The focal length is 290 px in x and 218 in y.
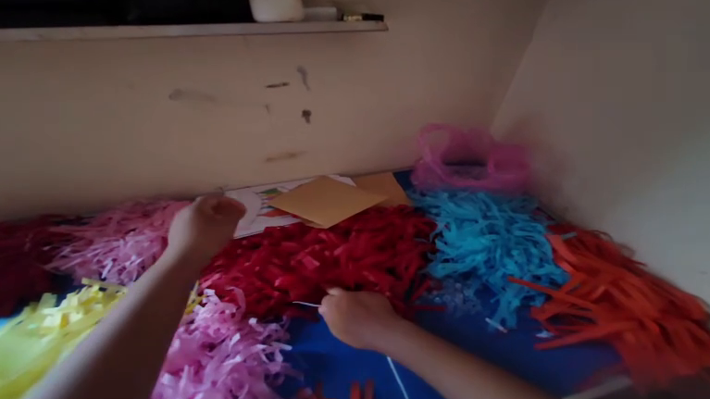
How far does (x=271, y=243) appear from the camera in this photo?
0.512 m

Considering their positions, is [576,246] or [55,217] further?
[55,217]

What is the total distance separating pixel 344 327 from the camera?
1.169 ft

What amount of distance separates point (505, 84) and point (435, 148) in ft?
0.833

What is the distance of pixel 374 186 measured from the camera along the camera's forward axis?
66.8cm

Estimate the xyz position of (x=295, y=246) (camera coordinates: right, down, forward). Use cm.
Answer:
(-10.1, 10.8, 50.4)

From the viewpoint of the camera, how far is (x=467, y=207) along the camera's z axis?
0.519 metres

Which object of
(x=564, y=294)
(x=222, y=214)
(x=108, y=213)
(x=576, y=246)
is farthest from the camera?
(x=108, y=213)

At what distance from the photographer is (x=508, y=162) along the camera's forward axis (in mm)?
602

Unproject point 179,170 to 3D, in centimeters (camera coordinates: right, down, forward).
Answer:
(-34.3, -7.5, 58.2)

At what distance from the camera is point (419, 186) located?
0.648 m

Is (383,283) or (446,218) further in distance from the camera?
(446,218)

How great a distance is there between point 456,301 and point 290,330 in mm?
247

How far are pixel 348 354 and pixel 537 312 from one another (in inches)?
10.98

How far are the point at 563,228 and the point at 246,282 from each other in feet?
1.939

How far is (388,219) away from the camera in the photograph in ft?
1.771

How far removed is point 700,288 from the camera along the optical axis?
517mm

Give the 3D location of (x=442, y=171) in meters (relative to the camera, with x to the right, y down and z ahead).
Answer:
(0.171, -0.071, 0.559)

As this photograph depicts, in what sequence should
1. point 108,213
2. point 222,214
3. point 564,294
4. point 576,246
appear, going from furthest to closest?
point 108,213 > point 576,246 > point 564,294 > point 222,214

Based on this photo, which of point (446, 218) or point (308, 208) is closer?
point (446, 218)

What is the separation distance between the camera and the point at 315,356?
1.234 feet

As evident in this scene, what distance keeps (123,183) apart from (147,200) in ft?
0.209

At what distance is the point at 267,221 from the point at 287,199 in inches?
3.03
